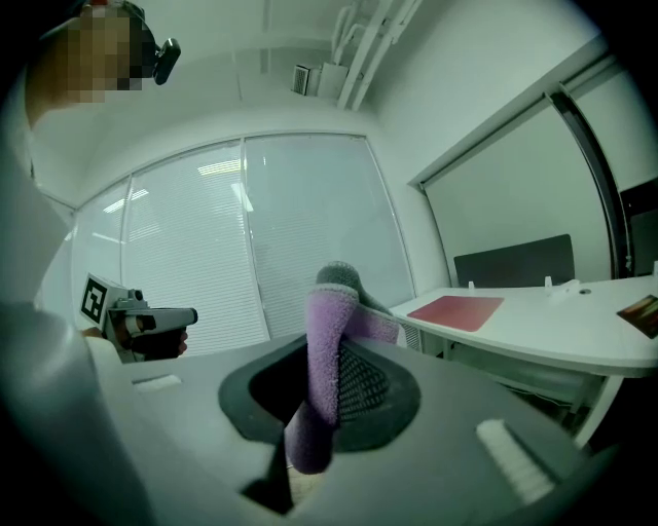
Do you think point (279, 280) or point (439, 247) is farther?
point (439, 247)

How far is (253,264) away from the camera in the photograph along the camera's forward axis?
97.5cm

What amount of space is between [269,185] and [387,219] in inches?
39.37

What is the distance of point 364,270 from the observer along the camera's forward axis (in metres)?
1.160

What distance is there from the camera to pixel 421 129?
997 mm

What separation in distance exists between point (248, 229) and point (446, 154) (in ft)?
5.263

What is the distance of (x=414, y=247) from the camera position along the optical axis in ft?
4.167

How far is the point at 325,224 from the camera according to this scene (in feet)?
3.738

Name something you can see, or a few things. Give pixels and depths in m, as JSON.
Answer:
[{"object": "purple cloth", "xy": [327, 360], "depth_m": 0.092}]

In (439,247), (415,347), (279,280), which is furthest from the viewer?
(439,247)

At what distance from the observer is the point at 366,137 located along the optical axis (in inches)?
53.20

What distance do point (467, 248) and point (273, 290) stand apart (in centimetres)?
155.1

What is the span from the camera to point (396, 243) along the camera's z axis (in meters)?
1.261

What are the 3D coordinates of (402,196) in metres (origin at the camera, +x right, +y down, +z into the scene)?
(0.715, -0.593, 1.325)

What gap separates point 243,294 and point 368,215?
3.650 feet

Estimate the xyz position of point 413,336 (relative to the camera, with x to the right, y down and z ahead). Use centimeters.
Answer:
(75.3, 66.7, 116.2)

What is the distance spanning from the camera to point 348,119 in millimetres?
1345

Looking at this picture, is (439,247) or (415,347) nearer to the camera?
(415,347)
